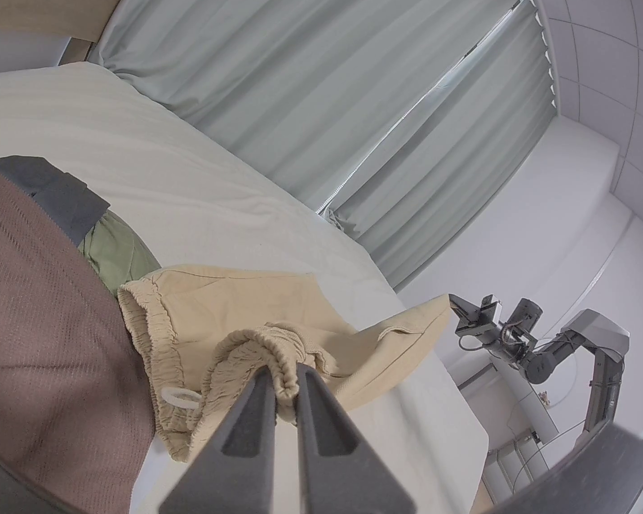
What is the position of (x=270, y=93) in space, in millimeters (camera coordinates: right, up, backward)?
(-210, 747, -898)

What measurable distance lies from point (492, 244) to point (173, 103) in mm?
2577

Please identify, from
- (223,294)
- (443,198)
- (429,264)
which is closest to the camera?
(223,294)

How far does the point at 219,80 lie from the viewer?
76.0 cm

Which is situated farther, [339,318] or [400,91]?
[400,91]

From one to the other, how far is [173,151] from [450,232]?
7.136 ft

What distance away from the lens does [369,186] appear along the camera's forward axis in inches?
57.86

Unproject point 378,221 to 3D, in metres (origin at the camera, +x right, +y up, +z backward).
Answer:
(0.424, 0.263, -1.725)

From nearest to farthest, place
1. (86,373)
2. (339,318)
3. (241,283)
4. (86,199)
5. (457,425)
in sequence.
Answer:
1. (86,373)
2. (86,199)
3. (241,283)
4. (339,318)
5. (457,425)

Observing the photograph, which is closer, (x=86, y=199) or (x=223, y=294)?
(x=86, y=199)

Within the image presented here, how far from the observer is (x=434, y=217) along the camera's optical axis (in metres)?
1.881

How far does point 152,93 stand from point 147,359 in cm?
106.7

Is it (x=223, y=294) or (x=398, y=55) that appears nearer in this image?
(x=223, y=294)

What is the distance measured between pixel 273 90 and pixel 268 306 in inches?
39.18

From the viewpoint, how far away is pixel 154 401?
0.422ft

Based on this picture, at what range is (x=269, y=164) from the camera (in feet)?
3.745

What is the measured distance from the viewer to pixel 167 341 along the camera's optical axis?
6.18 inches

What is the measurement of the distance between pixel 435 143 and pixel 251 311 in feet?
5.144

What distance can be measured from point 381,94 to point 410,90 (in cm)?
19.8

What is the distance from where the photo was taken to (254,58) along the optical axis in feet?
2.545

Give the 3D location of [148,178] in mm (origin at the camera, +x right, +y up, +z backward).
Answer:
(-317, 146, -345)

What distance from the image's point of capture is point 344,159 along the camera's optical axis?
4.172ft

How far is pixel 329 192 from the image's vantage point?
1.388 meters
